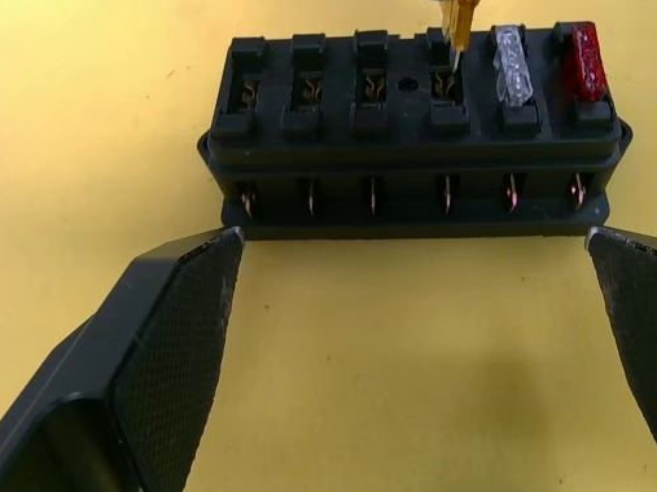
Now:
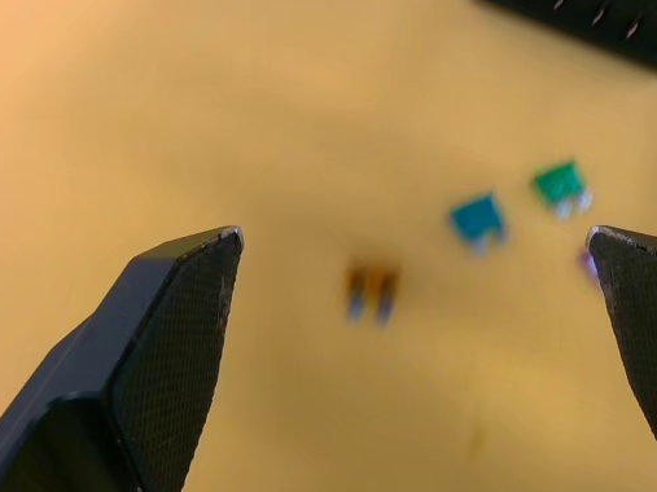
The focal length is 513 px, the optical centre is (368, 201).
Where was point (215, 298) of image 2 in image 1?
on the gripper
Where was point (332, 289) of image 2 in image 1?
out of view
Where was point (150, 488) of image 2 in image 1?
on the gripper
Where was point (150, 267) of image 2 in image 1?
on the gripper
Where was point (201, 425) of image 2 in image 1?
on the gripper
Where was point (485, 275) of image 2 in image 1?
out of view
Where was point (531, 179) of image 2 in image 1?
out of view
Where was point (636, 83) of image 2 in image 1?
[558, 270]
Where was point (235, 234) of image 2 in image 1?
on the gripper
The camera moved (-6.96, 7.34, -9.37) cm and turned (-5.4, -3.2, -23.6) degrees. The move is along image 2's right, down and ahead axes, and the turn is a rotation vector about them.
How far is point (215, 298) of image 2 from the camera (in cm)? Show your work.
Same point in image 1: it moves with the camera, so can't triangulate
Estimated depth ≈ 8.6 cm
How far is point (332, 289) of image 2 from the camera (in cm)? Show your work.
Same point in image 1: out of view, so can't triangulate
Estimated depth ≈ 16.6 cm
